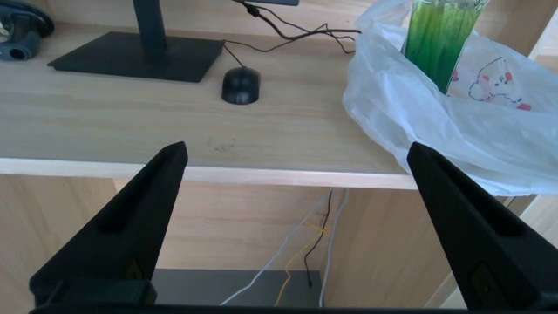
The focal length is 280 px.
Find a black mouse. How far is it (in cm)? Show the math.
Position in the image: (241, 81)
Edges: (222, 84), (259, 87)
Apparent size = sqrt((259 - 222)**2 + (87 - 84)**2) = 37 px
Physical size ~ 5.1 cm
Distance = focal length * physical size / apparent size = 280 * 5.1 / 37 = 38.6 cm
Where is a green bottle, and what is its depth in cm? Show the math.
Position in the image: (442, 17)
Edges: (410, 21), (463, 45)
Apparent size = sqrt((463 - 410)**2 + (45 - 21)**2) = 58 px
Physical size ~ 5.8 cm
Distance = focal length * physical size / apparent size = 280 * 5.8 / 58 = 28.0 cm
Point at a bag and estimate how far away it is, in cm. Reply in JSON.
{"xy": [489, 125], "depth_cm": 21.8}
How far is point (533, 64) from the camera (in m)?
0.342
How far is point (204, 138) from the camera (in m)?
0.306
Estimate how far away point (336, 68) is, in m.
0.517
